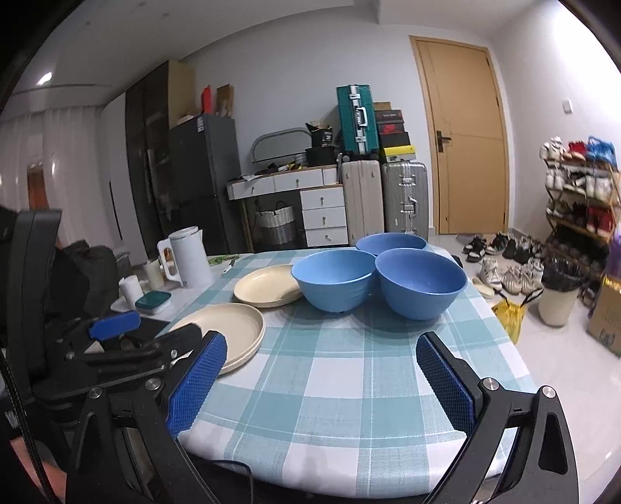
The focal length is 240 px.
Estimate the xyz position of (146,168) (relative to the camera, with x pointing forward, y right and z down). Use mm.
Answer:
(1893, -1881, -1081)

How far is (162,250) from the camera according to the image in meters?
0.759

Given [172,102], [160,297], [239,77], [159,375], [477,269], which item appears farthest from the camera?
[239,77]

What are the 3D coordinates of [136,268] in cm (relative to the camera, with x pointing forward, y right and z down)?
(237.2, -234.8, 0.1)

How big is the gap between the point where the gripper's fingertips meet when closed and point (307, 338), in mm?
277

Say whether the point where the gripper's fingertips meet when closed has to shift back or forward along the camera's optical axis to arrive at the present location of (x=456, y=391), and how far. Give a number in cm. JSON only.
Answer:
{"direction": "back", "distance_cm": 6.1}

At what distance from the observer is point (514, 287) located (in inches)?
41.47

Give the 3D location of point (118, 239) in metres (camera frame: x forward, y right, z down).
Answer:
(2.284, -2.667, -0.392)

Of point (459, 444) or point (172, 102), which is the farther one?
point (172, 102)

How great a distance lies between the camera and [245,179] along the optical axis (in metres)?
1.812

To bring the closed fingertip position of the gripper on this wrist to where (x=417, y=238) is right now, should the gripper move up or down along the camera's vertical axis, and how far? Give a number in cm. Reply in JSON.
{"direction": "up", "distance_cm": 11.1}

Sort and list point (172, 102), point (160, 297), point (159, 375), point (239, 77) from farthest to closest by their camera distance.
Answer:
point (239, 77)
point (172, 102)
point (160, 297)
point (159, 375)

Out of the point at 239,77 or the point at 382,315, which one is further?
the point at 239,77

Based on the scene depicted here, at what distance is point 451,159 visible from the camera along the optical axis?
1871 mm

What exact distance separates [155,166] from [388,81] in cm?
246.1

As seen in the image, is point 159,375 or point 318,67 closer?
point 159,375

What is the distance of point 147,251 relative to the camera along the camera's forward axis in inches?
91.80

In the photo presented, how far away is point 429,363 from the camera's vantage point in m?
0.094

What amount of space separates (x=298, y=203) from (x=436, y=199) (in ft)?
4.389

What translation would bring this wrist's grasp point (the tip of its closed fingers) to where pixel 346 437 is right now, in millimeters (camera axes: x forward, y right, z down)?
(87, 27, 151)

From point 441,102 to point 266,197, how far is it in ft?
6.549

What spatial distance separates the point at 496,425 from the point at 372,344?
0.323m

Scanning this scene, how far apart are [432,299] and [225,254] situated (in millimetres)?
2074

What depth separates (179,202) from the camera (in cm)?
196.8

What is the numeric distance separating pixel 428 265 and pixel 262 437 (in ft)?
1.343

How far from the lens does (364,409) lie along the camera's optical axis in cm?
24.9

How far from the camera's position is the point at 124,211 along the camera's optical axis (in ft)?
6.941
